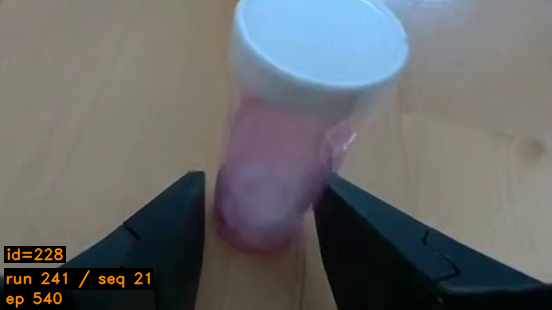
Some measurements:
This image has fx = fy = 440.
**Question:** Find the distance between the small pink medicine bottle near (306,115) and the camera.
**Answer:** about 7.0 cm

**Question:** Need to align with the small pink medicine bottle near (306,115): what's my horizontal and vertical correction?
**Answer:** 0.4 cm right, 3.2 cm up

